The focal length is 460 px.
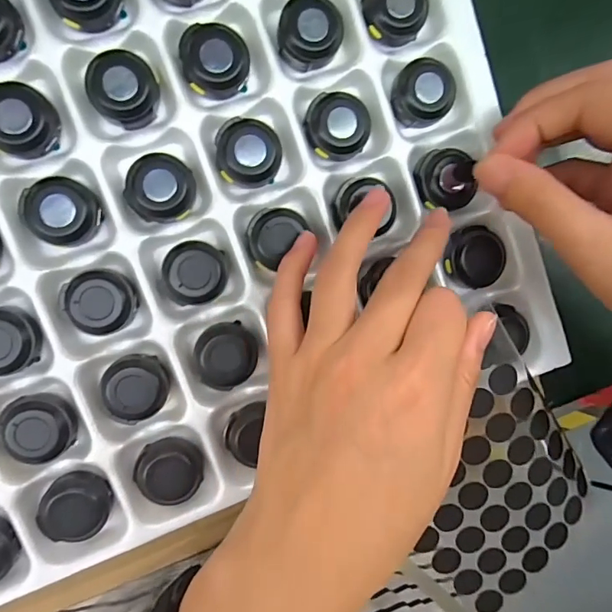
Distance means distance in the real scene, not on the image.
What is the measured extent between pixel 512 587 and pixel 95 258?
247 millimetres

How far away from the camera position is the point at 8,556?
0.673ft

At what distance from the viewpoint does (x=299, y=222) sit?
0.717ft

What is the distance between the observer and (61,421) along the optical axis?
0.676 feet

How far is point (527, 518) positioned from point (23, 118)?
0.284 meters

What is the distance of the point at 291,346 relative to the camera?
188mm

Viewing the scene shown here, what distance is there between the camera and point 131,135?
20.8 centimetres

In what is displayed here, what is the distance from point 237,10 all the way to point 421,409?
0.626 feet

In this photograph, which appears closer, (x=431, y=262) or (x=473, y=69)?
(x=431, y=262)

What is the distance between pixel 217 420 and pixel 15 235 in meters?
0.121

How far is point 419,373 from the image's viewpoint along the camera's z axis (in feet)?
0.520

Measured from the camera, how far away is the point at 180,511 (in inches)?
8.58

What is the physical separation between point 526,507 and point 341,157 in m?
0.187

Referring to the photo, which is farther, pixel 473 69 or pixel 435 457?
pixel 473 69

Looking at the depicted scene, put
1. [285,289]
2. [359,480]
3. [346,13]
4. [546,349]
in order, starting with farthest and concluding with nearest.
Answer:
[546,349] > [346,13] > [285,289] > [359,480]

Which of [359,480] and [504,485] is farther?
[504,485]

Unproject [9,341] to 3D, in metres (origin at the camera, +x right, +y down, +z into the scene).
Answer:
(-0.128, 0.015, 0.198)

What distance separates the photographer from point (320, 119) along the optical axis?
21.5 cm

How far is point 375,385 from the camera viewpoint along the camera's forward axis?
160 mm

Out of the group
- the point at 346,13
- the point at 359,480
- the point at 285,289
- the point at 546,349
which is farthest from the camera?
the point at 546,349

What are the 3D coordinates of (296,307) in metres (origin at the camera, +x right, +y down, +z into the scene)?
(-0.004, 0.000, 0.192)

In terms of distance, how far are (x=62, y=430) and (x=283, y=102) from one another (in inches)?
7.04

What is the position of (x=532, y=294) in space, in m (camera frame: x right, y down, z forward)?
(0.118, -0.006, 0.239)
